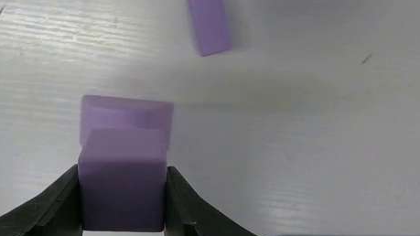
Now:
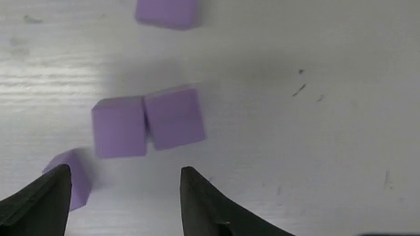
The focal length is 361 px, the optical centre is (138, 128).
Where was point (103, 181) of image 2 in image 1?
[236, 40]
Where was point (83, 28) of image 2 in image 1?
out of view
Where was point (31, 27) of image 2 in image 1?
out of view
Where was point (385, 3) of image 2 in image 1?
out of view
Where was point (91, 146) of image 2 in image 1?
out of view
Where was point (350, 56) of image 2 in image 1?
out of view
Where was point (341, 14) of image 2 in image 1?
out of view
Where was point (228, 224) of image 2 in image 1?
on the gripper
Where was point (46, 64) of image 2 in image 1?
out of view
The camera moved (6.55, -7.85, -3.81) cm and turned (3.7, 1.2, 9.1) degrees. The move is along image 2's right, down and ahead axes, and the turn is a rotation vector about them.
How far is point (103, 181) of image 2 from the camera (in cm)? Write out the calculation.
Same point in image 1: (236, 40)
Lens distortion: small
Without the rotation = (236, 40) rotated by (-3.7, -1.2, -9.1) degrees = (214, 51)
Disparity in y = 51 - 181 = -130 px
Pixels from centre = 51 - 128 = -77 px
Depth = (focal length * move down - pixels from centre * move ahead) / disparity = (361 * (-7.85) - (-77) * (-3.81)) / (-130) = (-2833.85 - 293.37) / (-130) = -3127.22 / (-130) = 24.1 cm
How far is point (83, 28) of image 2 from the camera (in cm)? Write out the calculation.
Same point in image 1: out of view, so can't triangulate
Estimated depth ≈ 22.0 cm
